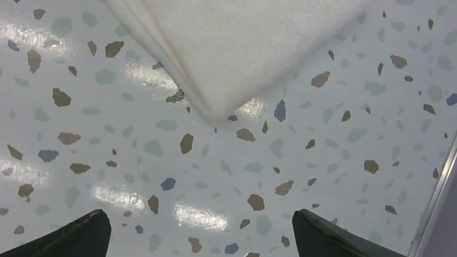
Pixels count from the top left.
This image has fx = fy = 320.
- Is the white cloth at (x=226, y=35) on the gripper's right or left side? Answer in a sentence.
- Relative to my fingers, the white cloth at (x=226, y=35) is on my right.
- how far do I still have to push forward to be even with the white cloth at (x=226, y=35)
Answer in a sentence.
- The approach depth from the fingertips to the white cloth at (x=226, y=35) is about 191 mm.
